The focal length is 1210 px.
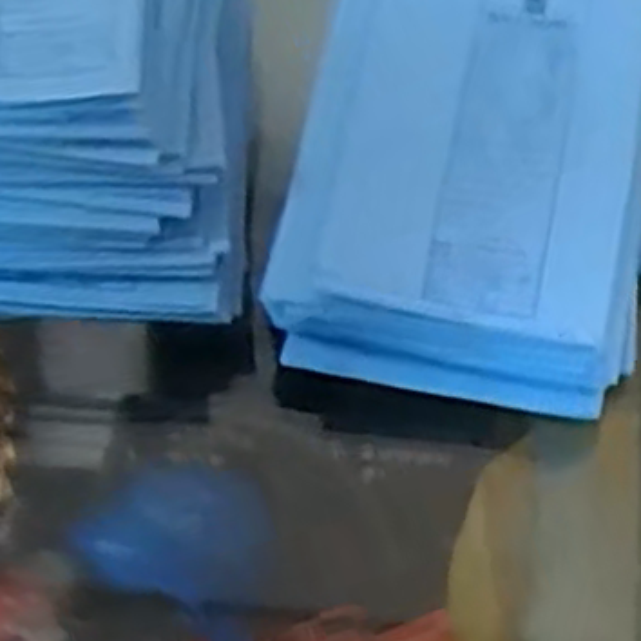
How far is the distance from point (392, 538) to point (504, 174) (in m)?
0.984

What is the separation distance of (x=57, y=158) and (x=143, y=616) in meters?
0.718

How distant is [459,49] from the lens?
2.594ft

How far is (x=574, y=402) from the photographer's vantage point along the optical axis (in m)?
0.742

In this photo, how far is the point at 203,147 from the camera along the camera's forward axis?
2.454ft

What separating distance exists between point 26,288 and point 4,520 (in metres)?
0.907

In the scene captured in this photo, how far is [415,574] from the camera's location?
65.29 inches

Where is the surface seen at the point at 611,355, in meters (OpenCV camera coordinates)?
(0.175, 0.021, 0.720)

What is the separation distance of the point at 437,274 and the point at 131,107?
200mm

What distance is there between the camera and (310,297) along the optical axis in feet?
2.484

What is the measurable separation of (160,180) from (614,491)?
368 mm

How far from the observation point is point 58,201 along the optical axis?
76.5cm

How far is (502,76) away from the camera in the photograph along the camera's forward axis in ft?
2.593

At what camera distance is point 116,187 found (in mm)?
759

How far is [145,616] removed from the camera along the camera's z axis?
1328 millimetres

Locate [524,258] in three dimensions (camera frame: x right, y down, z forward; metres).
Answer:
(0.124, -0.037, 0.736)

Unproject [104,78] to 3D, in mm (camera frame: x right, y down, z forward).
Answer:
(-119, -132, 717)

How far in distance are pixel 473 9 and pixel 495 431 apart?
0.275 metres
